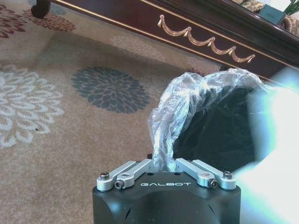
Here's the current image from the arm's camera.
Looking at this photo, what's the depth of the spot at (64,13)?
a: 204.5 centimeters
b: 432.3 centimeters
c: 297.4 centimeters
d: 140.7 centimeters
Answer:
d
What's the distance to the spot at (158,64) from the camera position?
a: 136.9 centimeters
b: 67.8 centimeters
c: 16.6 centimeters
d: 33.6 centimeters
Answer:
a
Determine the distance from the spot at (158,64) to the spot at (64,13).
a: 82.5 centimeters
b: 184.0 centimeters
c: 123.2 centimeters
d: 274.9 centimeters
Answer:
a
Seen from the camera, which is farther off, the spot at (144,150) or the spot at (45,156)?
a: the spot at (45,156)
b: the spot at (144,150)
Answer:
b
Compared with the spot at (95,96), is the spot at (64,128) closer to the camera?
a: Yes
b: No
Answer:
a
Let me check the distance from the spot at (144,150) to the spot at (239,20).
a: 33.9 centimeters
b: 19.8 centimeters
c: 11.6 centimeters
d: 57.8 centimeters
Answer:
d
